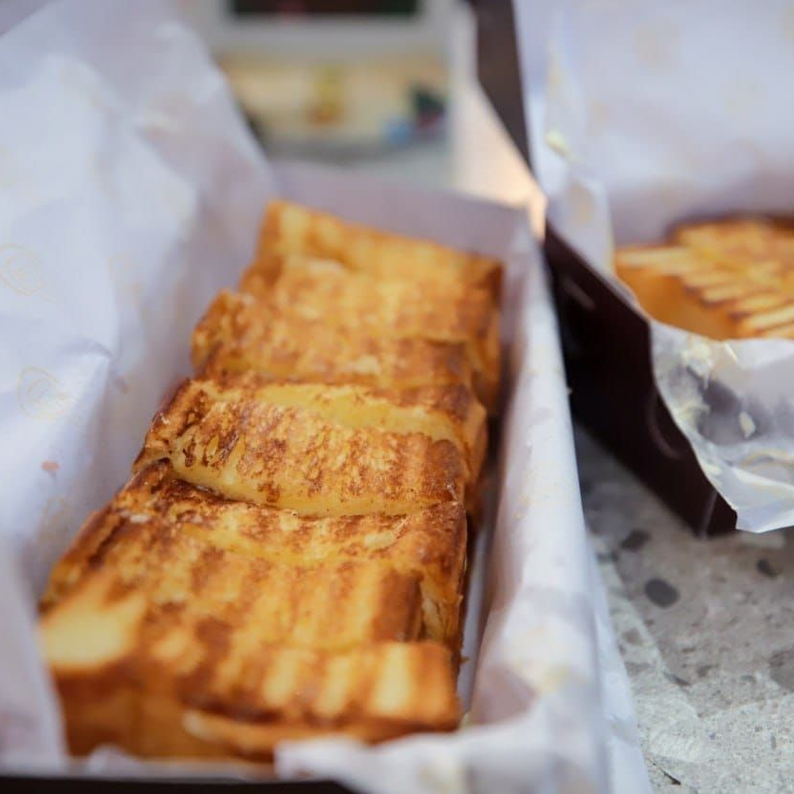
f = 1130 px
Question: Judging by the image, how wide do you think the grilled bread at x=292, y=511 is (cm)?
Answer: 9.4 cm.

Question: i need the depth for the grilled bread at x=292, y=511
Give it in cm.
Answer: 31.8 cm.

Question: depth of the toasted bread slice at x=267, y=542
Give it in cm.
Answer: 30.2 cm.

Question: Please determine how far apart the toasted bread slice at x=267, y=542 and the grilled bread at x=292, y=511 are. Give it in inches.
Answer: 0.7 in.

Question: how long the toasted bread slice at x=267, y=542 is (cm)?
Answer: 10.2 cm.

